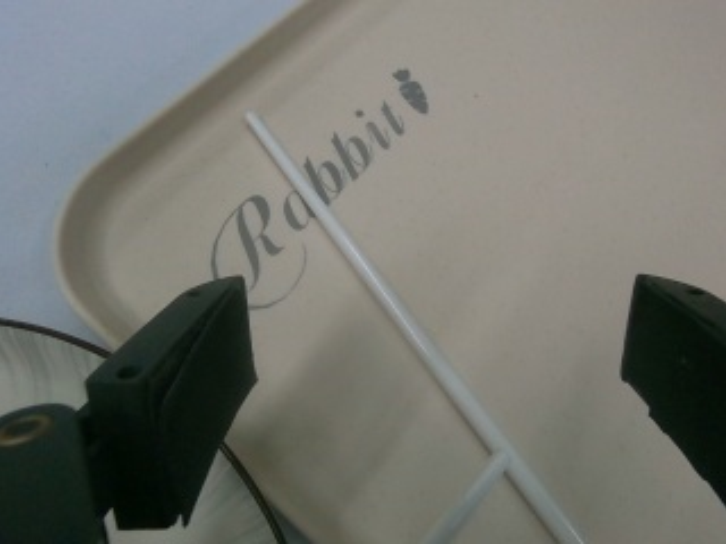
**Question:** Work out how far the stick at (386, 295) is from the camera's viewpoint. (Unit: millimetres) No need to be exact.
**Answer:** Roughly 152 mm.

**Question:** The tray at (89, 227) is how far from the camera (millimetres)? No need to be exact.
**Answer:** Roughly 151 mm.

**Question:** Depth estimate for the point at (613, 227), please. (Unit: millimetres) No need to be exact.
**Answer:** Roughly 165 mm.

